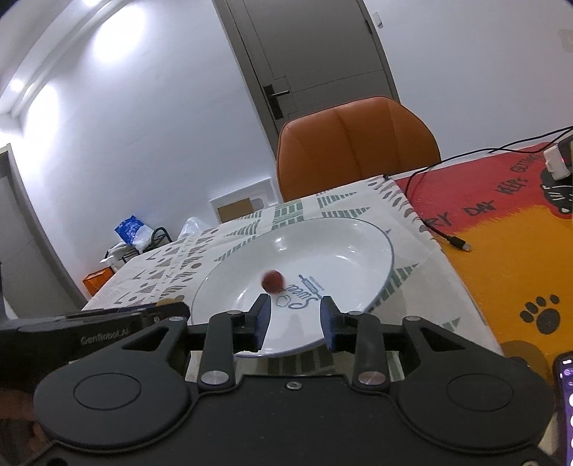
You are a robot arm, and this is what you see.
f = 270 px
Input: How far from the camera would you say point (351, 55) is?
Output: Its depth is about 1354 millimeters.
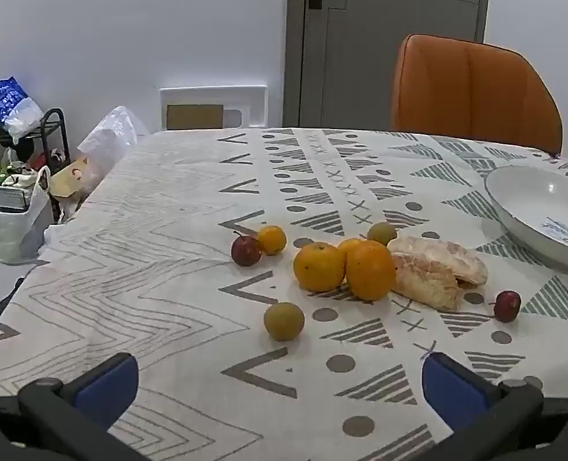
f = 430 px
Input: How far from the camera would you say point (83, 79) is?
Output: Its depth is about 1666 millimeters.
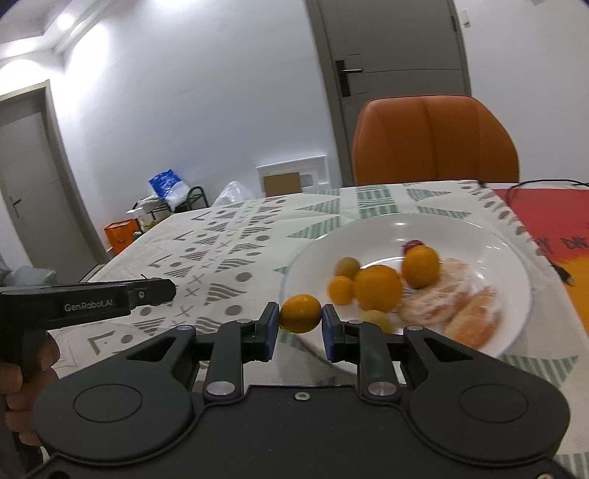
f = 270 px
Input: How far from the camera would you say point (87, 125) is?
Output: Its depth is about 1799 millimeters.
